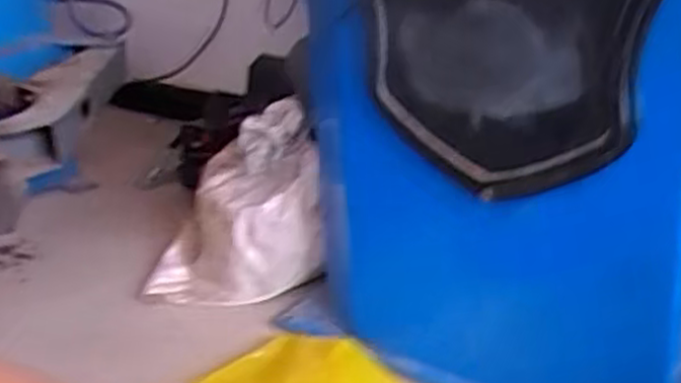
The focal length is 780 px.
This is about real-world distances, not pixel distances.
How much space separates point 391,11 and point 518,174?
242 millimetres

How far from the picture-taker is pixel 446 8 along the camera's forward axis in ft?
2.895

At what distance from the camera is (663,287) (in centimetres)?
95.1

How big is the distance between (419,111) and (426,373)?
39.9 cm

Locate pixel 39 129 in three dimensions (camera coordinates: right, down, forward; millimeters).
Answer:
(-451, -97, 1253)

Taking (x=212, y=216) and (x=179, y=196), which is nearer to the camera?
(x=212, y=216)

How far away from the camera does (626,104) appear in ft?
2.593

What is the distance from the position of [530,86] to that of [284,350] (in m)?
0.564

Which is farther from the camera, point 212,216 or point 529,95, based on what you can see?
point 212,216

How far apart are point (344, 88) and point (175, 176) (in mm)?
657

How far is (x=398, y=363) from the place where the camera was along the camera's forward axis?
3.748 ft

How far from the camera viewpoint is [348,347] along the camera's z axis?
110.5 centimetres

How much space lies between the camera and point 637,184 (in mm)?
862

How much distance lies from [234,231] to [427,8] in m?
0.616

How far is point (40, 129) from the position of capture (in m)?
1.253

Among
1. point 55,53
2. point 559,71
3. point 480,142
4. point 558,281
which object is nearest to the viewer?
point 559,71

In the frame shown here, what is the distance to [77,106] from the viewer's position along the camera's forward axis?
138.5 cm

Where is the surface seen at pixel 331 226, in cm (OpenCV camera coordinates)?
(-1.2, 5.9, 136.2)

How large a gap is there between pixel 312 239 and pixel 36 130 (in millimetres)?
452

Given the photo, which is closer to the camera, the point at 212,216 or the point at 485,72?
the point at 485,72

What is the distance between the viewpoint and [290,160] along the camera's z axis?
133.1cm

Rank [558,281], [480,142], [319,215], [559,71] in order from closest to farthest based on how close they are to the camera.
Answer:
[559,71]
[480,142]
[558,281]
[319,215]

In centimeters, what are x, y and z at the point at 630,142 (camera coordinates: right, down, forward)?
(31.4, -5.2, 81.0)
